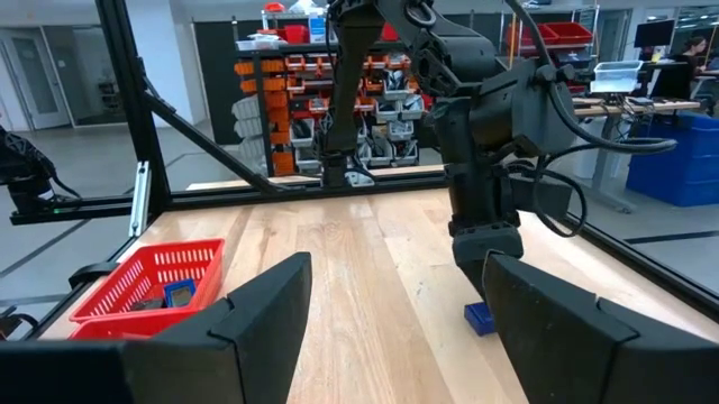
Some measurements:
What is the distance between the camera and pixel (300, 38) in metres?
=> 2.44 meters
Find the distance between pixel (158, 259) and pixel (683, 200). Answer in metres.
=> 3.48 meters
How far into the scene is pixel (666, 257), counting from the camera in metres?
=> 2.07 meters
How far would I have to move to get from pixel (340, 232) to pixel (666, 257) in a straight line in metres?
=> 2.33 meters
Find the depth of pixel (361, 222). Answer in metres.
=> 0.65 meters
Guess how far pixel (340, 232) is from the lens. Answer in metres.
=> 0.61 meters
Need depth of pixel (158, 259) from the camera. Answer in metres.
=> 0.47 meters
